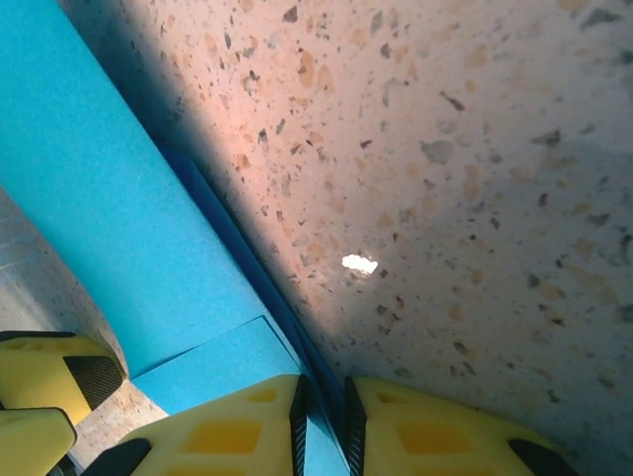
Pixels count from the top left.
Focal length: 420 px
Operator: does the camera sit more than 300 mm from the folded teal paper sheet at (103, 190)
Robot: no
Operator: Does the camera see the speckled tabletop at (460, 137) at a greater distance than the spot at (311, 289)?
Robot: no
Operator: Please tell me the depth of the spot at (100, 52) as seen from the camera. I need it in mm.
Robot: ~107 mm
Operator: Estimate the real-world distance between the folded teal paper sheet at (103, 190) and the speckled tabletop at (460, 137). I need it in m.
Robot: ~0.106 m
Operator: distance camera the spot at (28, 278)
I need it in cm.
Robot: ~24.4 cm
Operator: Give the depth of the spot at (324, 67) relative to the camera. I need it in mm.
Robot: ~67 mm
